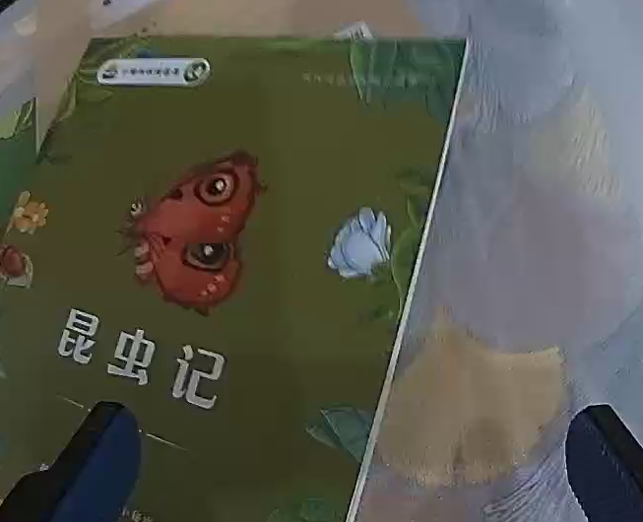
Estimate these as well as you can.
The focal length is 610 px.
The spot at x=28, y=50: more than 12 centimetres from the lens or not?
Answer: Yep
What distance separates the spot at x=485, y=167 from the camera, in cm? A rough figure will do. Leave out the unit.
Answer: 18
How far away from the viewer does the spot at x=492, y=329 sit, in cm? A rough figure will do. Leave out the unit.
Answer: 16
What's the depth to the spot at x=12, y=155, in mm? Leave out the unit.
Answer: 257
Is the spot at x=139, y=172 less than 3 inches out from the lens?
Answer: Nope
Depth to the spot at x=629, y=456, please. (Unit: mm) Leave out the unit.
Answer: 90
